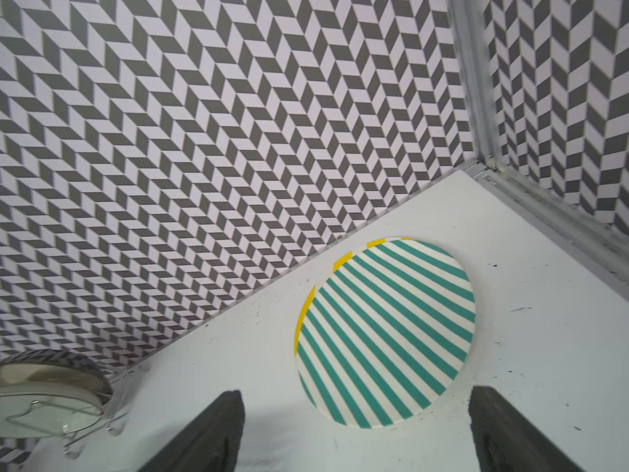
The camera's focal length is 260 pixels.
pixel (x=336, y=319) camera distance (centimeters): 38.8
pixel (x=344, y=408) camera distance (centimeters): 30.1
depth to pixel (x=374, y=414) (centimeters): 28.0
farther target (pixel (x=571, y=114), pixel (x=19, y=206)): pixel (x=19, y=206)
